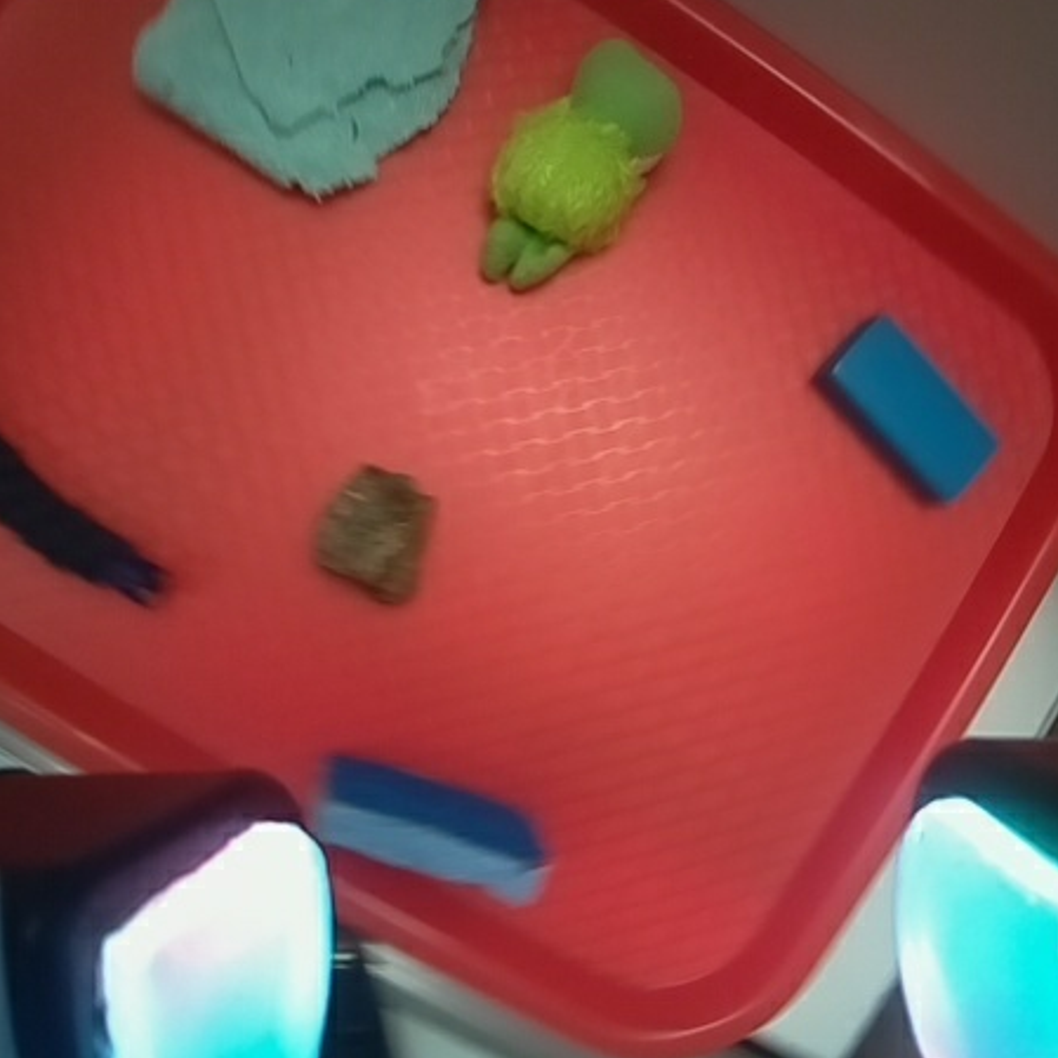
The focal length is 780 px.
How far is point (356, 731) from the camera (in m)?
0.26
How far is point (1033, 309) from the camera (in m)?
0.28
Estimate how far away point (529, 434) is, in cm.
26.2
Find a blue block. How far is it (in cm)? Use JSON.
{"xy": [908, 408], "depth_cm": 26.6}
